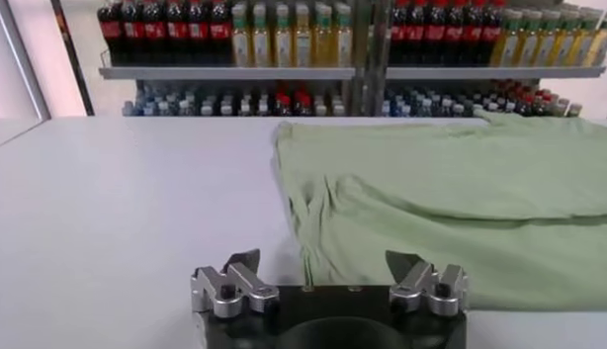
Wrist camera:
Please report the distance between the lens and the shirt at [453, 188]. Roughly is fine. I'd say 0.35 metres.
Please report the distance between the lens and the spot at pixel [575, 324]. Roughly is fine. I'd say 0.21 metres.
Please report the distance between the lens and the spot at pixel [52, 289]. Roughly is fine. I'd say 0.23 metres.
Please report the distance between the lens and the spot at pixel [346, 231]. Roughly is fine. I'd say 0.28 metres.
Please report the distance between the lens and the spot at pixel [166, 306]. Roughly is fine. I'd say 0.22 metres.
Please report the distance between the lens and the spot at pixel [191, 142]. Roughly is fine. I'd say 0.44 metres.
